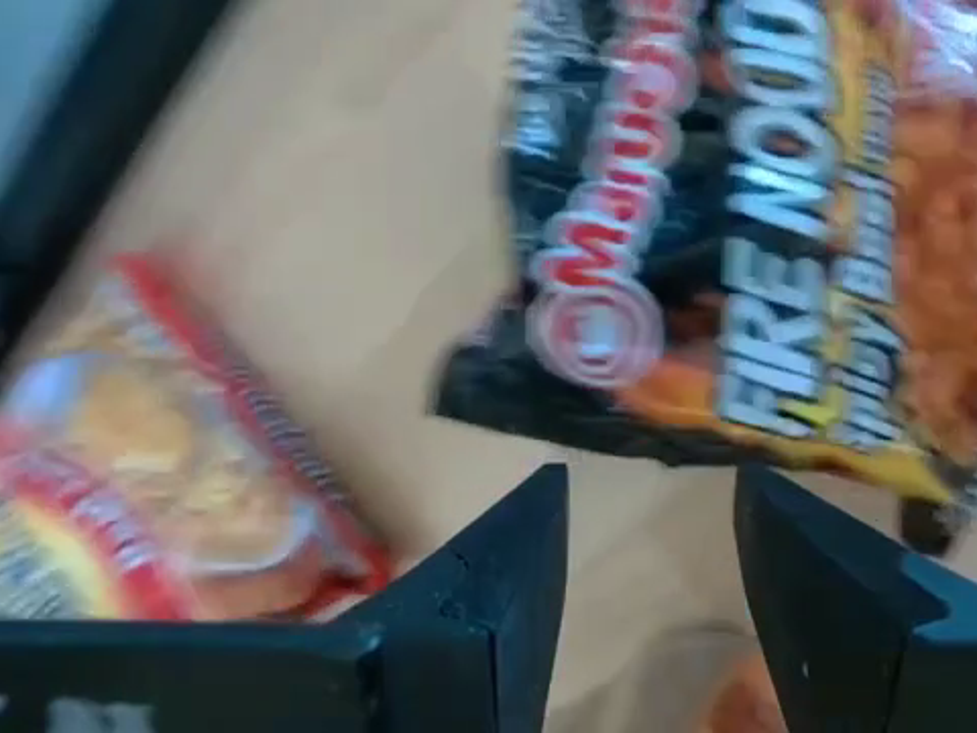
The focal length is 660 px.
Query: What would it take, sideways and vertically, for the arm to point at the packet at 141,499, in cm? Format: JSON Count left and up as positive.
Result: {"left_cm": 13.8, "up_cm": -4.3}
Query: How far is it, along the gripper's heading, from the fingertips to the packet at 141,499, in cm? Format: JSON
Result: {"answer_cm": 6.7}
